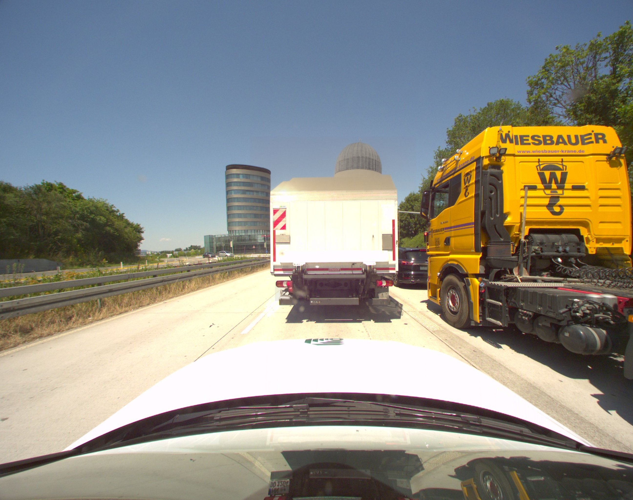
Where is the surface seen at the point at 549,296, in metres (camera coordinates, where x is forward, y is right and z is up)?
(2.89, 2.79, -0.58)

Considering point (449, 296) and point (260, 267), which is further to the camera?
point (260, 267)

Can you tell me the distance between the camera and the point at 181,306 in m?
6.62

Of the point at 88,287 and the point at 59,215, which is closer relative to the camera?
the point at 88,287

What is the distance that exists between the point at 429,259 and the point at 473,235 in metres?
1.72

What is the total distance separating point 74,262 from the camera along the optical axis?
25004 millimetres

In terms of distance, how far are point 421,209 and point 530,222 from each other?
206cm

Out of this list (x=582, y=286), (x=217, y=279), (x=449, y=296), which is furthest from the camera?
(x=217, y=279)

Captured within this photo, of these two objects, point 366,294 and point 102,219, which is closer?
point 366,294

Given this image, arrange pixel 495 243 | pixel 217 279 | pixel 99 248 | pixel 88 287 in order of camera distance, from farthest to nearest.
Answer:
pixel 99 248
pixel 217 279
pixel 88 287
pixel 495 243

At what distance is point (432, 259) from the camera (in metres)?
5.56

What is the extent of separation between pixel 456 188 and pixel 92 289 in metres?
8.57

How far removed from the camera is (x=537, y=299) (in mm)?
3046

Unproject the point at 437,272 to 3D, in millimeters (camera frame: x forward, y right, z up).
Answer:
(5414, 2662, -531)

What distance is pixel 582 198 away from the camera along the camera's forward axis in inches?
156

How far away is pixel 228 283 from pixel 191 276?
1868 millimetres

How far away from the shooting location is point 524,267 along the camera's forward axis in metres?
3.95

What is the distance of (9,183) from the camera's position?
22119 mm

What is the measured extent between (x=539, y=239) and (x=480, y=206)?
109cm

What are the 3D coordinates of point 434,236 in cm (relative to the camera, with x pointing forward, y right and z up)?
(552, 264, 27)

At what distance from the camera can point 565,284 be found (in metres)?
3.34

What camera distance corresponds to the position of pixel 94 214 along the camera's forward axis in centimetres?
2978

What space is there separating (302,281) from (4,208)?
3124cm
